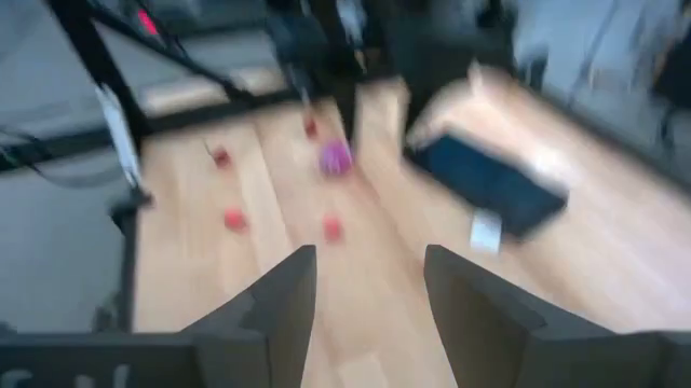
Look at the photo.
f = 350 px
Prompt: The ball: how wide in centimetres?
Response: Roughly 5.0 cm

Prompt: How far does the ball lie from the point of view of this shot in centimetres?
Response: Roughly 53.3 cm

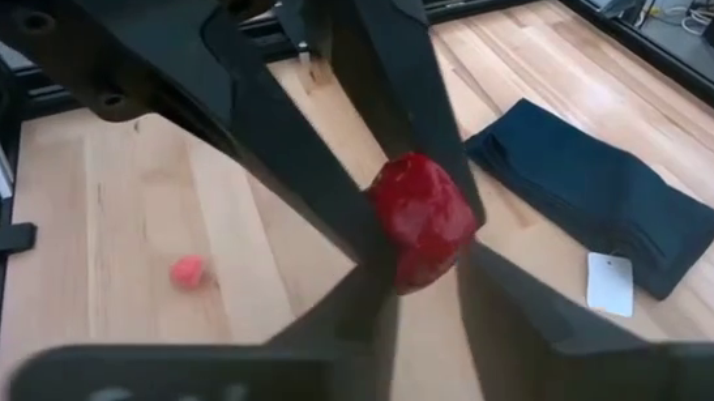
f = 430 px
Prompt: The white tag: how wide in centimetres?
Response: Roughly 3.9 cm

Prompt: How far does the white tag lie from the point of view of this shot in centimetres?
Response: Roughly 34.6 cm

